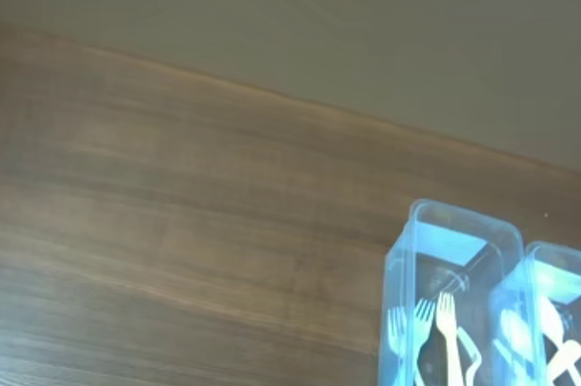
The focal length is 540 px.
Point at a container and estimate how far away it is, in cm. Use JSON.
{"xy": [455, 255], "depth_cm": 66.7}
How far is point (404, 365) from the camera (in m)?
0.56
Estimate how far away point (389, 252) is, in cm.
66.3
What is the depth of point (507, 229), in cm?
60.5
